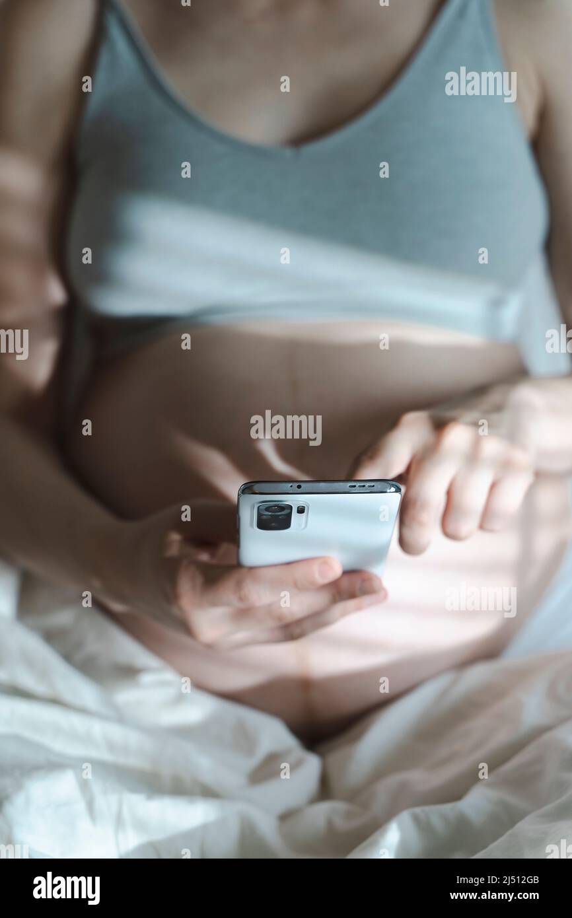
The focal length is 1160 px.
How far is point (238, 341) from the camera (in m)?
0.687
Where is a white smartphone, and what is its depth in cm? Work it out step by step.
Position in the image: (317, 522)
Endpoints: (238, 523), (395, 520)
Apparent size = √((395 − 238)² + (523 − 520)²) = 157 px
True size ≈ 7.6 cm
Depth = focal length × true size ÷ apparent size = 1160 × 7.6 ÷ 157 = 56.2 cm
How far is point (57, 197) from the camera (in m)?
0.743
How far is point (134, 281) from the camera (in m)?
0.696
